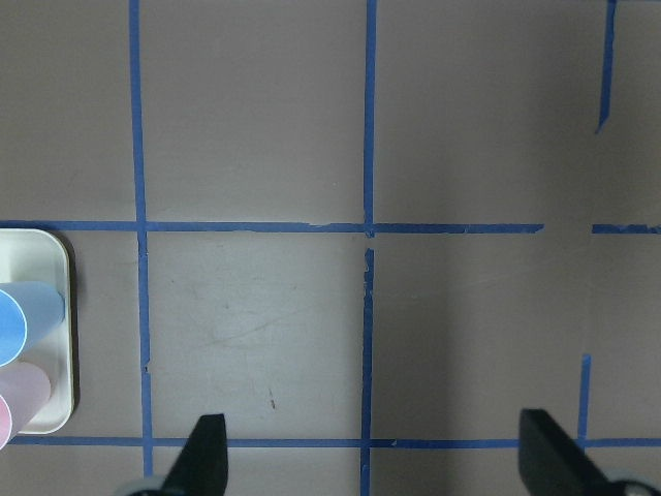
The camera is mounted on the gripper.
whats the distance to the IKEA cup at <31, 304> from the gripper fingers
Give it in centimeters. Roughly is fine. Tell me briefly.
Answer: Around 42 centimeters to the IKEA cup at <31, 304>.
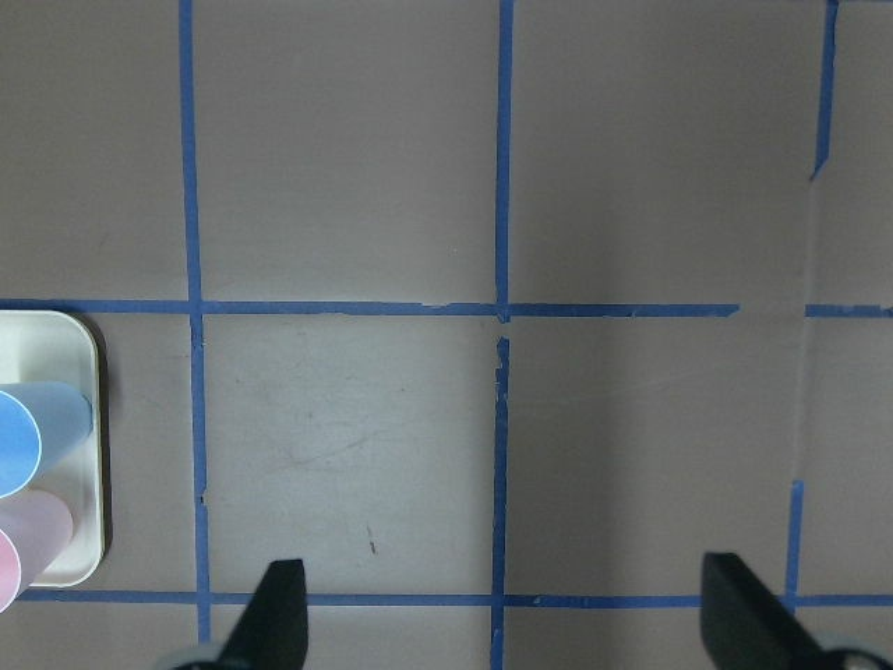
whats the distance to the IKEA cup at <45, 415> from the gripper fingers
Give it in centimeters. Roughly is fine. Tell me briefly.
Answer: Around 41 centimeters to the IKEA cup at <45, 415>.
